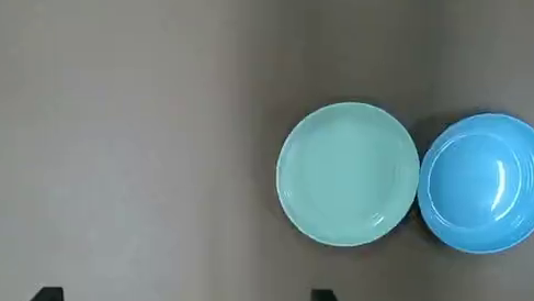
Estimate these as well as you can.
**If this photo were flipped top-to-bottom, on which side would the blue plate at column 487, row 173 appear, left or right?**
Right.

**Measuring x from the photo's centre, increasing to the left, is the blue plate at column 487, row 173's horizontal error negative or positive?**
Negative.

